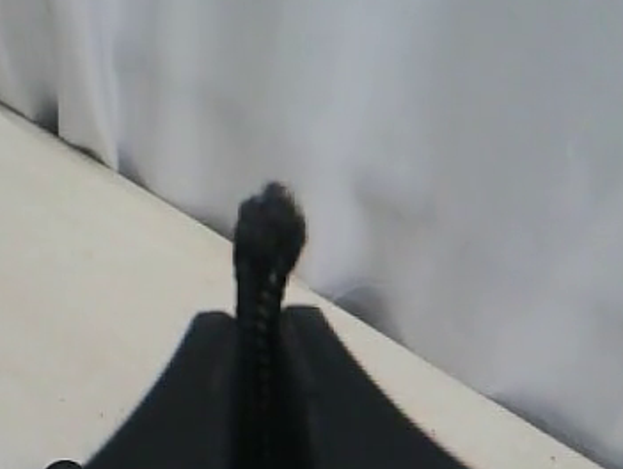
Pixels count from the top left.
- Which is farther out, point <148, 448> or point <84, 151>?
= point <84, 151>
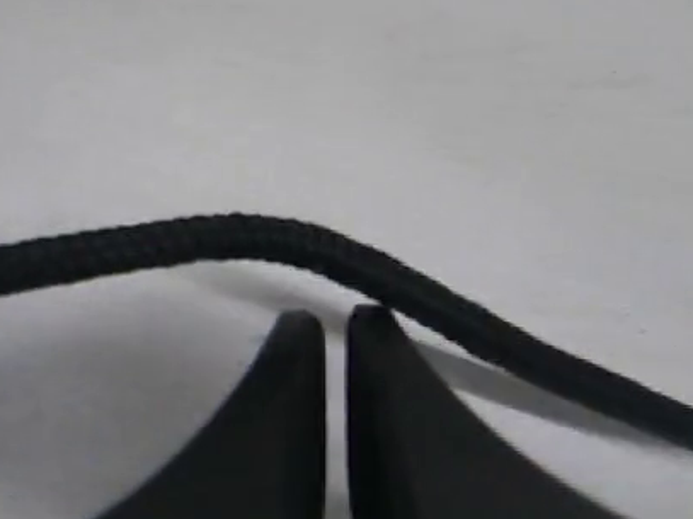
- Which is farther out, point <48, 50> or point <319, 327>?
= point <48, 50>
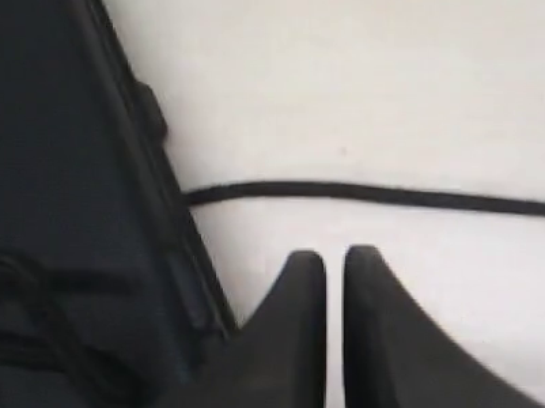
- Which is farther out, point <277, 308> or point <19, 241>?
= point <19, 241>
